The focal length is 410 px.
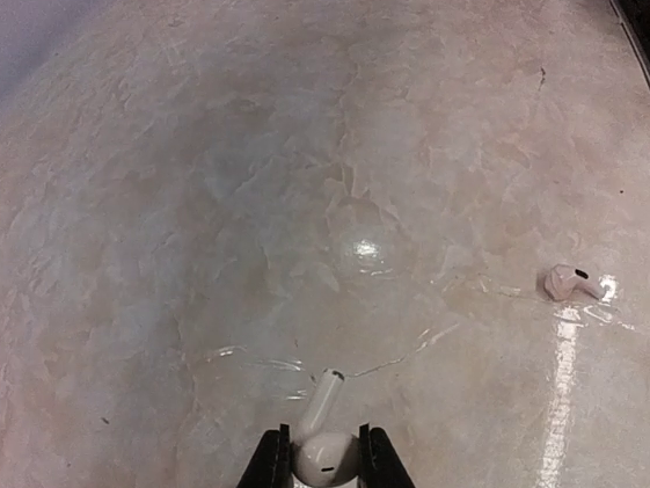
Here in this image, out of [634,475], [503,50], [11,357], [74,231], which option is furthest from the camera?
[503,50]

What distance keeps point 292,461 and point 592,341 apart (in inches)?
6.06

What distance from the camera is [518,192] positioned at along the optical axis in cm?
20.9

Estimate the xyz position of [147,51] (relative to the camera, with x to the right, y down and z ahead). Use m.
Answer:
(-0.185, -0.202, 0.370)

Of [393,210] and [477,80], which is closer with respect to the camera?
[393,210]

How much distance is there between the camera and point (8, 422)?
0.18 metres

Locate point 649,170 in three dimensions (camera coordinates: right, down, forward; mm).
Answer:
(206, -46, 201)

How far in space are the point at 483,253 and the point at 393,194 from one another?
5.9 centimetres

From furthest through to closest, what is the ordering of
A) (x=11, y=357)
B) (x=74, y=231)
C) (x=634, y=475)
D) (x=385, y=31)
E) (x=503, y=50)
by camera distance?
(x=385, y=31) → (x=503, y=50) → (x=74, y=231) → (x=11, y=357) → (x=634, y=475)

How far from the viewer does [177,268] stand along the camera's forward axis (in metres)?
0.22

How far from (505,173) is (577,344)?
10.4 centimetres

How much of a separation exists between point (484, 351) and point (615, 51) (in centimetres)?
29.2

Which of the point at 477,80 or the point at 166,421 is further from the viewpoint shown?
the point at 477,80

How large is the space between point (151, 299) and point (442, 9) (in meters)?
0.33

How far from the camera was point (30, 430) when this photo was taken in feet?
0.59

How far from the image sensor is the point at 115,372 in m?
0.19

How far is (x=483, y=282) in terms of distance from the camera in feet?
0.61

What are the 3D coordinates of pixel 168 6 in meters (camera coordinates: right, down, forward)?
(-0.196, -0.299, 0.430)

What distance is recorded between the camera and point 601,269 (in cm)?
17.8

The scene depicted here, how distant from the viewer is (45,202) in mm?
277

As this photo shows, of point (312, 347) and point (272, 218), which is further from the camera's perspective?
point (272, 218)

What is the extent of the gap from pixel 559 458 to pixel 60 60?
0.63 metres

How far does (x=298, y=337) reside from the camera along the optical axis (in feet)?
0.62
